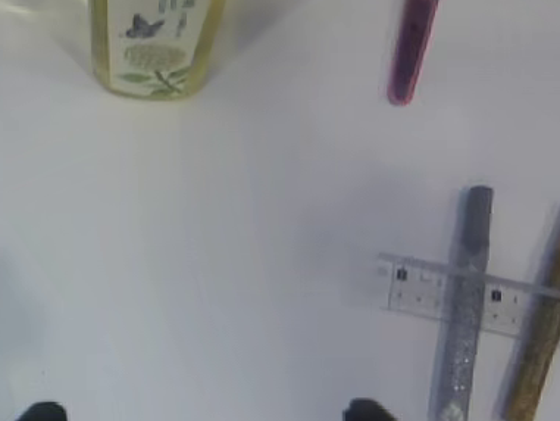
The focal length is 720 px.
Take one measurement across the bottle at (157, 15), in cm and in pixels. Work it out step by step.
Actual size ≈ 5.6 cm
Edge pixels: (91, 15), (221, 15)
Size in pixels = 221 - 91 = 130 px
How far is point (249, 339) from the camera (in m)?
0.36
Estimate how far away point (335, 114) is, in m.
0.40
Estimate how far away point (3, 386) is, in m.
0.34
